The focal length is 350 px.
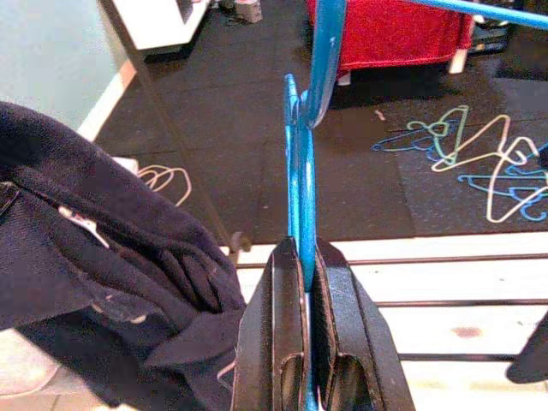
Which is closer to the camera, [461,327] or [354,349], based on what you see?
[354,349]

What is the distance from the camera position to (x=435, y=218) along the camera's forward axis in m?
1.03

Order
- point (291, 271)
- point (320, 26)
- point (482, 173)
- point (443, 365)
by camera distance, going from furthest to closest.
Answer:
point (482, 173), point (443, 365), point (291, 271), point (320, 26)

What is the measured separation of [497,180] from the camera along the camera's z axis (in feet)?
3.55

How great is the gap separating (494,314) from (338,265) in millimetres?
954

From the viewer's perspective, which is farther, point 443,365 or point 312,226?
point 443,365

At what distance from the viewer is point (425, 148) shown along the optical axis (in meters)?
1.22

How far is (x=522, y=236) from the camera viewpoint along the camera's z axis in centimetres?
96.2

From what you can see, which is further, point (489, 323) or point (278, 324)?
point (489, 323)

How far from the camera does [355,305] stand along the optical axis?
0.08 meters

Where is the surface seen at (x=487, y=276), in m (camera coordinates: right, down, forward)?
(0.562, 0.199, 0.897)

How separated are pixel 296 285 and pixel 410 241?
100.2 centimetres

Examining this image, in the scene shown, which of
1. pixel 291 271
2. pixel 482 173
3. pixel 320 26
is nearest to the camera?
pixel 320 26

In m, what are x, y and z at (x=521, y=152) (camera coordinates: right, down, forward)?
(0.822, -0.155, 1.138)

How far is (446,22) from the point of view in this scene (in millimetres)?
1126

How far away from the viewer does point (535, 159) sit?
1.11 m

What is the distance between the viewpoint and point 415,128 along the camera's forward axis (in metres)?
1.29

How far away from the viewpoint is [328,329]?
2.82 inches

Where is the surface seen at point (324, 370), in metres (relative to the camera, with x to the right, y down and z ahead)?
(0.011, 0.035, 0.070)

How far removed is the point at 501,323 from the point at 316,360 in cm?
96.2

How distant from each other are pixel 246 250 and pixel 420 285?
0.49 metres

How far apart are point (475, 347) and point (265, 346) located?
92.9cm

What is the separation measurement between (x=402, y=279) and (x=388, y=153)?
492 mm
